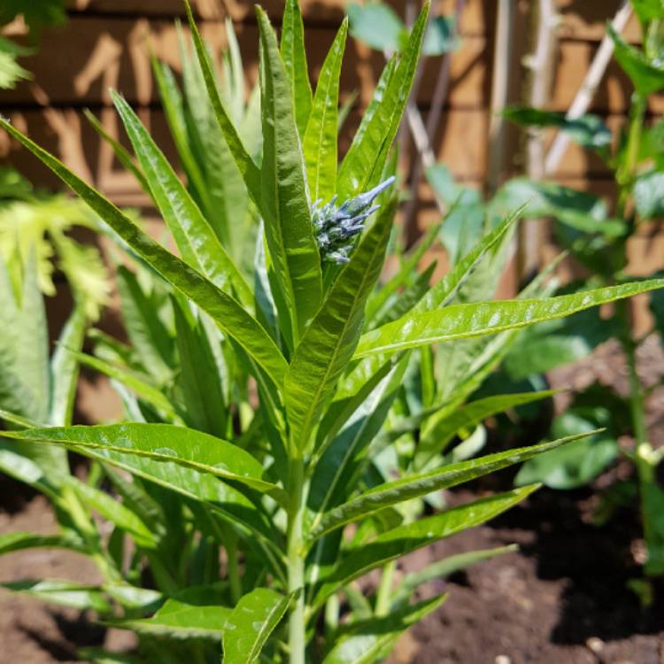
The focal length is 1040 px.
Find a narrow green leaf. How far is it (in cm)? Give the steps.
Position in the image: (285, 190)
Opposite edges: (258, 7), (301, 334)
Apparent size = sqrt((301 - 258)**2 + (334 - 7)**2) = 330 px
Real size ~ 9.6 cm
Depth = focal length * real size / apparent size = 1040 * 9.6 / 330 = 30.3 cm
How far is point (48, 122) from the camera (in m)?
0.662
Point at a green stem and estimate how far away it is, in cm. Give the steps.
Position in the image: (631, 150)
Opposite edges: (620, 216), (640, 94)
Apparent size = sqrt((640 - 620)**2 + (216 - 94)**2) = 124 px
Real size ~ 6.7 cm
Depth = focal length * real size / apparent size = 1040 * 6.7 / 124 = 56.2 cm
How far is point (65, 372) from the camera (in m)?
0.459
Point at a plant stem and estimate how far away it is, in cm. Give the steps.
Position in the image: (233, 568)
Opposite edges: (230, 534), (235, 603)
Apparent size = sqrt((235 - 230)**2 + (603 - 534)**2) = 69 px
Real size ~ 2.8 cm
Depth = focal length * real size / apparent size = 1040 * 2.8 / 69 = 42.2 cm
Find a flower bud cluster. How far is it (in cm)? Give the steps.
Position in the image: (343, 222)
Opposite edges: (320, 249), (392, 175)
Apparent size = sqrt((392 - 320)**2 + (249 - 175)**2) = 103 px
Real size ~ 3.2 cm
Depth = focal length * real size / apparent size = 1040 * 3.2 / 103 = 32.3 cm
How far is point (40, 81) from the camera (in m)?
0.656
